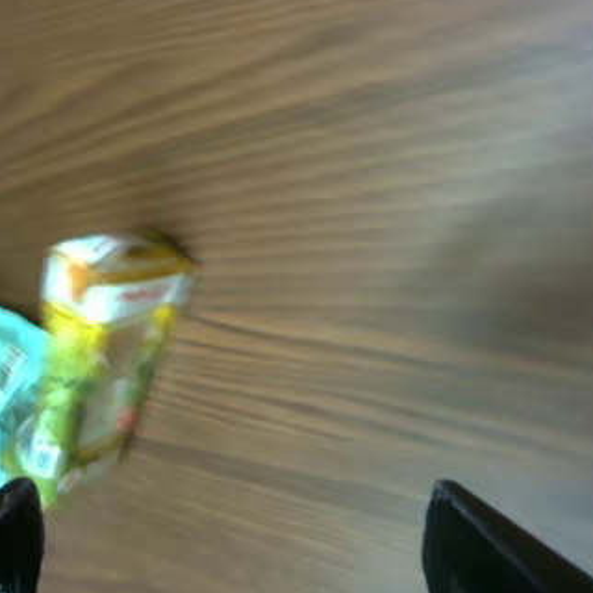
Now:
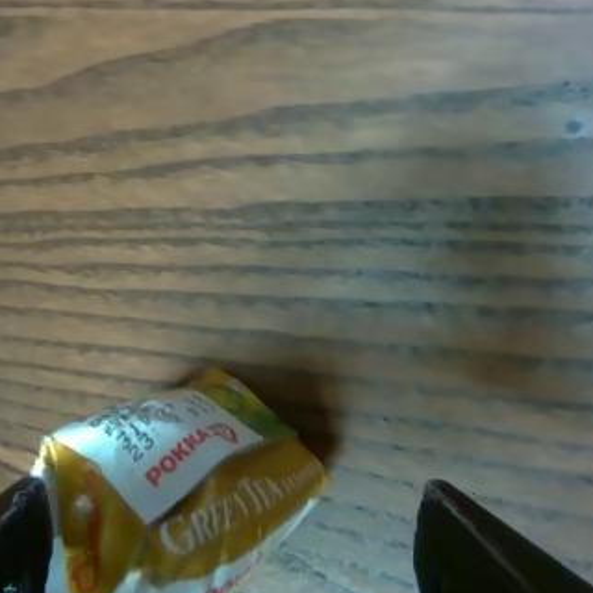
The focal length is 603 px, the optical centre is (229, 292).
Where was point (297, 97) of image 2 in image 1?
[150, 99]
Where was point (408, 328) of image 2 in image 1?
[208, 194]
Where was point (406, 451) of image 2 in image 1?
[217, 250]
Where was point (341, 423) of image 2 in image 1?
[191, 244]
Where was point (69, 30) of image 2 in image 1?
[55, 85]
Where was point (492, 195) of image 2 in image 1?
[227, 128]
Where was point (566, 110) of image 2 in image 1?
[246, 86]
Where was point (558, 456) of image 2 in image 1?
[271, 237]
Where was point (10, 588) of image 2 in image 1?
on the gripper
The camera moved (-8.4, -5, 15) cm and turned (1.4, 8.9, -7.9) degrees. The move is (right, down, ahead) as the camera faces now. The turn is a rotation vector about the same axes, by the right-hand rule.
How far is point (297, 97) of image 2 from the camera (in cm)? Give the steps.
Same point in image 1: (150, 99)
Lens distortion: small
With the camera's turn undone = (150, 99) rotated by (-1.4, -8.9, 7.9) degrees = (81, 94)
Shift in x = 81 − 297 = -216 px
Pixels from centre = 81 − 229 = -148 px
Depth = (focal length × move right − pixels from centre × move ahead) / shift = (603 × (-8.4) − (-148) × 15) / (-216) = (-5065.2 − (-2220)) / (-216) = -2845.2 / (-216) = 13.2 cm
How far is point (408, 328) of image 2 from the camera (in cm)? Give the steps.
Same point in image 1: (208, 194)
Lens distortion: small
With the camera's turn undone = (208, 194) rotated by (-1.4, -8.9, 7.9) degrees = (126, 199)
Shift in x = 126 − 408 = -282 px
Pixels from centre = 126 − 229 = -103 px
Depth = (focal length × move right − pixels from centre × move ahead) / shift = (603 × (-8.4) − (-103) × 15) / (-282) = (-5065.2 − (-1545)) / (-282) = -3520.2 / (-282) = 12.5 cm
